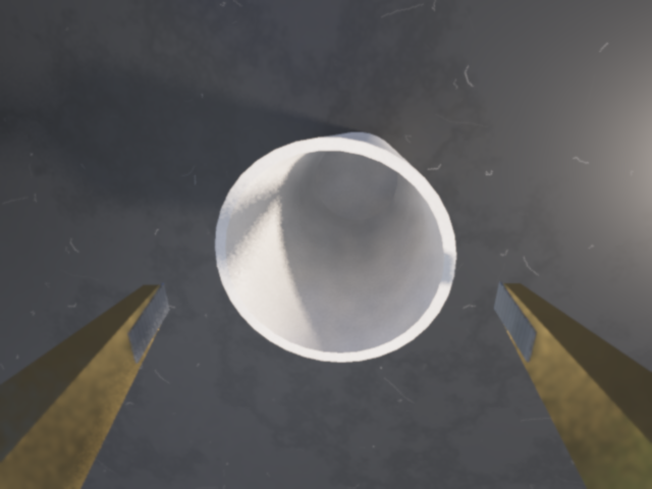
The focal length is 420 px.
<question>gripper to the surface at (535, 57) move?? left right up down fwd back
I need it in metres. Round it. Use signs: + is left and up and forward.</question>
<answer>(-0.09, +0.05, +0.11)</answer>
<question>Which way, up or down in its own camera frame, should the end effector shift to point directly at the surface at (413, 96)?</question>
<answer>up</answer>
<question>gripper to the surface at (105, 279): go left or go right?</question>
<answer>left</answer>
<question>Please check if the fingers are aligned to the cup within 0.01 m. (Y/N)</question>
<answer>N</answer>
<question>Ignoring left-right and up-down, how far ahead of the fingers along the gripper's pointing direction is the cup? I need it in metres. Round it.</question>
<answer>0.08</answer>
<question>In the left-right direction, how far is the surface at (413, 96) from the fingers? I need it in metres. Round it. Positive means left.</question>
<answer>-0.04</answer>
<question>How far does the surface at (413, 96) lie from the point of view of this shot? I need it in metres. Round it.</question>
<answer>0.20</answer>
